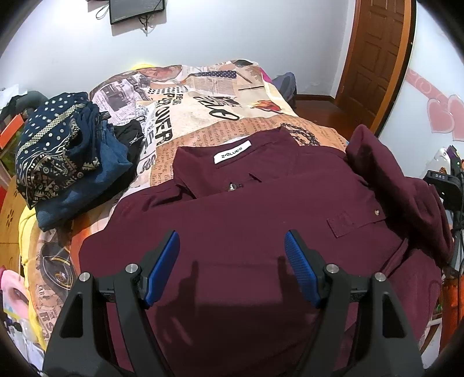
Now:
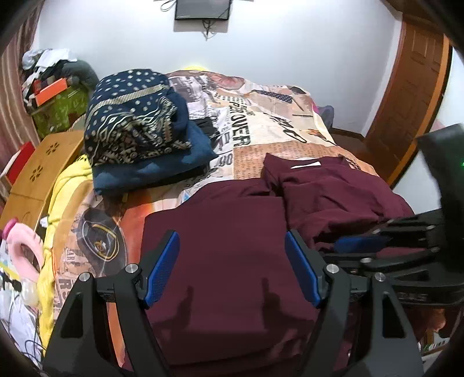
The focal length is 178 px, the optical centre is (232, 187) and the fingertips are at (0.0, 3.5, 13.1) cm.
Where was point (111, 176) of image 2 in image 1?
[46, 212]
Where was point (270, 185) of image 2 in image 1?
[178, 188]
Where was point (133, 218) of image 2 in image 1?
[77, 246]
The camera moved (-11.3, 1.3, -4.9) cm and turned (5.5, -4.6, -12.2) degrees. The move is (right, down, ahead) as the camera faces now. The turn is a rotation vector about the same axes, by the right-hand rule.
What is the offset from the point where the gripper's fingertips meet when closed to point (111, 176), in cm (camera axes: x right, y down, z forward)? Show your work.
Same point in image 1: (46, 212)
Lens distortion: too large to triangulate
Depth ~ 24.9 cm
Right of the camera ~ -20.3 cm
Down from the camera ~ -1.9 cm
From the fingertips = (right, down, depth) - fingertips = (-20.3, -1.9, 24.9) - (0.0, 3.5, 13.1) = (-20.3, -5.4, 11.8) cm
Between the fingers? no
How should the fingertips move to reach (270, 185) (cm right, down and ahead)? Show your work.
Same point in image 1: (178, 188)
Lens distortion: small
With the camera's turn undone = (178, 188) rotated by (-5.5, 4.6, 12.2) degrees = (192, 195)
Disparity in x = 192 - 270 = -78 px
Pixels from centre = 192 - 232 = -40 px
Depth = (focal length * move right - pixels from centre * move ahead) / disparity = (178 * (-11.3) - (-40) * (-4.9)) / (-78) = (-2011.4 - 196) / (-78) = -2207.4 / (-78) = 28.3 cm
Right of the camera = (x - centre x) * depth / focal length = (270 - 232) * 28.3 / 178 = 6.0 cm
Down from the camera = (y - centre y) * depth / focal length = (185 - 187) * 28.3 / 178 = -0.3 cm
From the fingertips = (right, down, depth) - fingertips = (6.0, -0.3, 28.3) - (0.0, 3.5, 13.1) = (6.0, -3.8, 15.2) cm
Between the fingers? no
